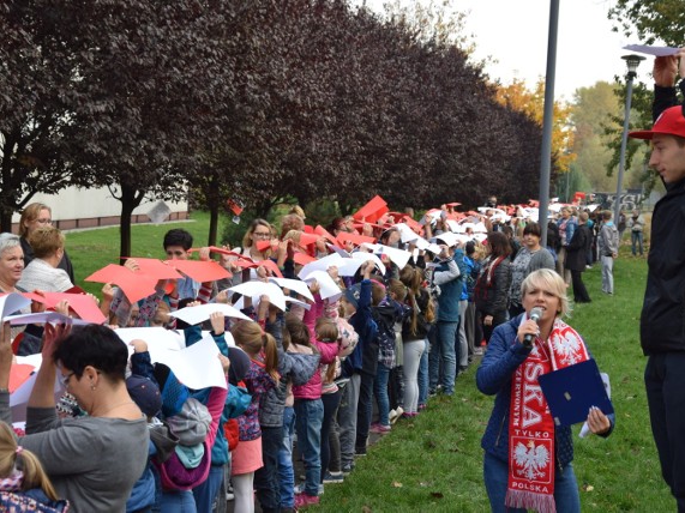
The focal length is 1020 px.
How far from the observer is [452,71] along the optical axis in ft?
134

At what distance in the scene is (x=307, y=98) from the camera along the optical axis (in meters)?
19.3

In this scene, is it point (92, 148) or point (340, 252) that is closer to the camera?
point (340, 252)

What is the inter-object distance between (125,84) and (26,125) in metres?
1.51

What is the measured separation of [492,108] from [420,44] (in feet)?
41.8

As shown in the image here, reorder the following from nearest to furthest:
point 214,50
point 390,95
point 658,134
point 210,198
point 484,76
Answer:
point 658,134 < point 214,50 < point 210,198 < point 390,95 < point 484,76

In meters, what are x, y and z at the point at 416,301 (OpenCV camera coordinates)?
(0.81, 0.49, 11.16)

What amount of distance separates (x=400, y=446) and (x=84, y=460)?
639 cm

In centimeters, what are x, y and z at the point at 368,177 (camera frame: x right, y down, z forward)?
(65, -194, 2528)

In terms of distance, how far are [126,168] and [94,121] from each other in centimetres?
151

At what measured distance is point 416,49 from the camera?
3722 centimetres

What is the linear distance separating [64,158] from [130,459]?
9.67 meters

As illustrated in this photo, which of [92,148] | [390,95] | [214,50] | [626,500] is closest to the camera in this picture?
[626,500]

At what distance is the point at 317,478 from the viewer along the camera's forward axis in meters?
8.18

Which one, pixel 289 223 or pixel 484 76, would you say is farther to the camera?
pixel 484 76

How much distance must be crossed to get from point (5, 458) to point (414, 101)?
1138 inches

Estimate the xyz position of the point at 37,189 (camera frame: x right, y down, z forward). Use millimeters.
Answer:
(-4127, -902, 13846)

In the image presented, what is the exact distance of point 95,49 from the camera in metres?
12.6

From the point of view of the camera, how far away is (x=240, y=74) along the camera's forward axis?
1641 cm

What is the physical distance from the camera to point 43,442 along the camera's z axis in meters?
3.98

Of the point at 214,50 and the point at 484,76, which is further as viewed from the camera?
the point at 484,76

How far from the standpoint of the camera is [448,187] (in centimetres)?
3790

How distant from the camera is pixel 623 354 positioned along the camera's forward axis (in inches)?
638
